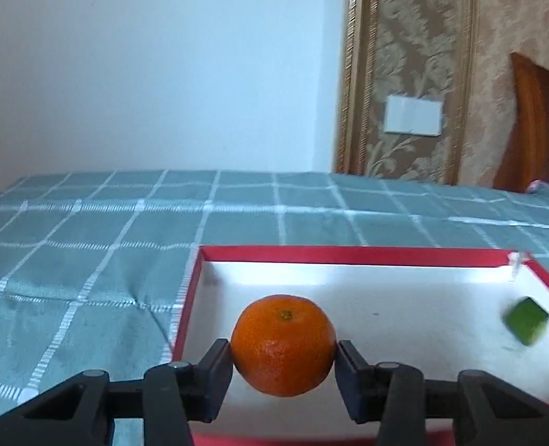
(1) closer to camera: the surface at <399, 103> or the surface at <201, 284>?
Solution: the surface at <201, 284>
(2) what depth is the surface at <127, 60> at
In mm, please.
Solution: about 735 mm
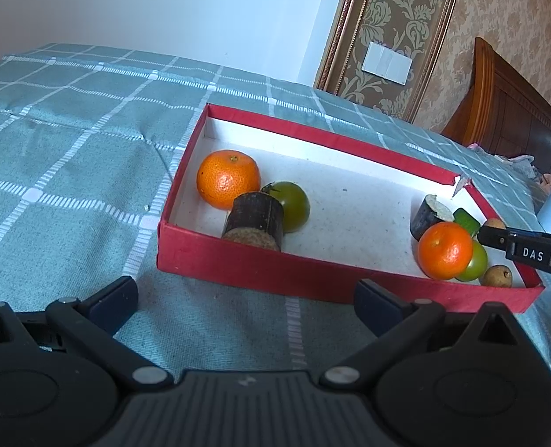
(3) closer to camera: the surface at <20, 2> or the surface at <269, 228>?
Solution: the surface at <269, 228>
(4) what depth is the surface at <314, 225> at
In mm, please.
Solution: about 243 mm
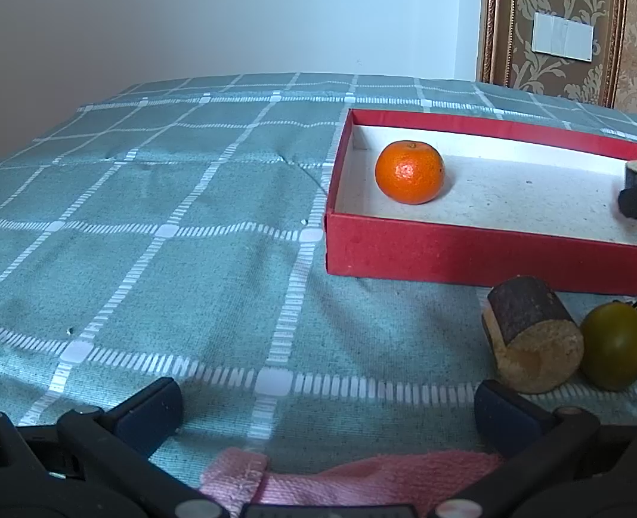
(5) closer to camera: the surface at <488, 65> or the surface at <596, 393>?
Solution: the surface at <596, 393>
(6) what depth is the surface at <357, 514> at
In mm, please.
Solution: about 59 mm
